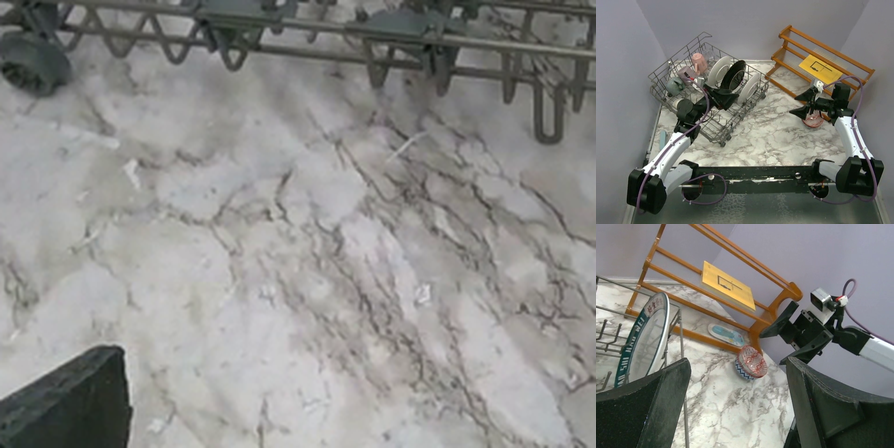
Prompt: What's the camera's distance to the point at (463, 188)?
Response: 411 mm.

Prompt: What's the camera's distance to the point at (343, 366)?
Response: 378 mm.

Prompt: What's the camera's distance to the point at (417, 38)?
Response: 353 mm.

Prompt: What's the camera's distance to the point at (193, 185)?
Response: 441 mm.

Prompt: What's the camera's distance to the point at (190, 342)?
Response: 398 mm.

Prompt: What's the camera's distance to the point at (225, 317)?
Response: 401 mm.

